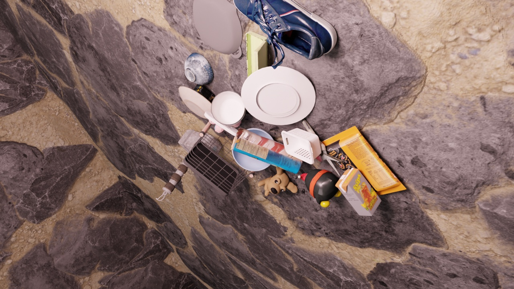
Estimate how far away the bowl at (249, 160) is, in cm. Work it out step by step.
Edge pixels: (252, 128), (252, 171)
Actual size ≈ 15.0 cm
Apparent size = 171 - 128 = 43 px
Focal length ≈ 370 px
Depth = focal length × actual size / apparent size = 370 × 15.0 / 43 = 129.1 cm
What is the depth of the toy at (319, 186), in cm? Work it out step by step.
Edge pixels: (301, 174), (328, 206)
Actual size ≈ 13.4 cm
Apparent size = √((328 - 301)² + (206 - 174)²) = 42 px
Depth = focal length × actual size / apparent size = 370 × 13.4 / 42 = 118.0 cm
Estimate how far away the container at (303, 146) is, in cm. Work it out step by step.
Edge pixels: (281, 134), (321, 153)
Actual size ≈ 13.2 cm
Apparent size = √((321 - 281)² + (153 - 134)²) = 44 px
Depth = focal length × actual size / apparent size = 370 × 13.2 / 44 = 111.0 cm
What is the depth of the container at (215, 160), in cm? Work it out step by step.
Edge pixels: (192, 145), (240, 183)
Actual size ≈ 22.2 cm
Apparent size = √((240 - 192)² + (183 - 145)²) = 61 px
Depth = focal length × actual size / apparent size = 370 × 22.2 / 61 = 134.7 cm
